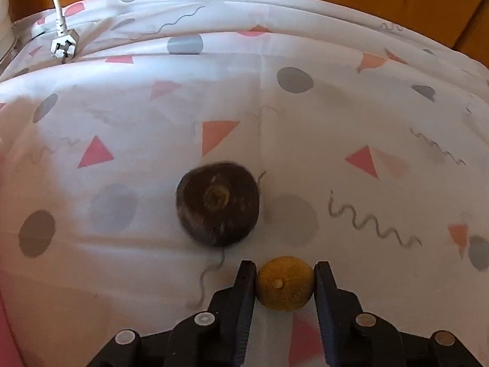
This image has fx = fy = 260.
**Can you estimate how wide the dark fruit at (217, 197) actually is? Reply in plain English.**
Around 0.040m across.

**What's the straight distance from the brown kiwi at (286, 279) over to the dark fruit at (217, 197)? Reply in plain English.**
The distance is about 0.048m.

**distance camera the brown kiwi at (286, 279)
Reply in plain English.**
Roughly 0.107m.

